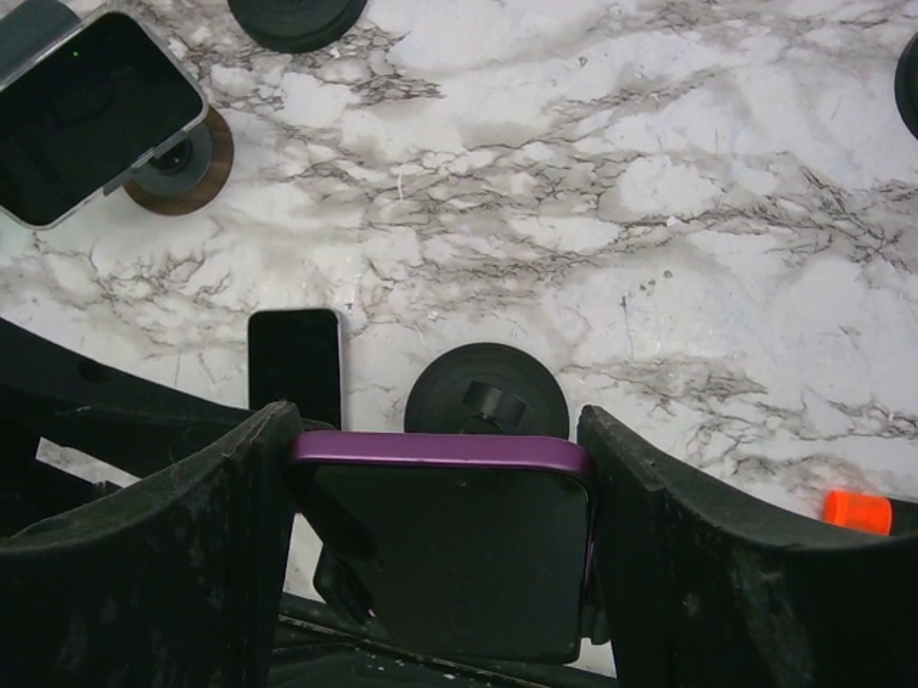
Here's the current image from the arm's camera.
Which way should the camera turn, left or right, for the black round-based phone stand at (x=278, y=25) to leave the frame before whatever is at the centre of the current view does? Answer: Right
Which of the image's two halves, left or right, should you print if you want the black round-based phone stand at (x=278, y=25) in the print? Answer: Left
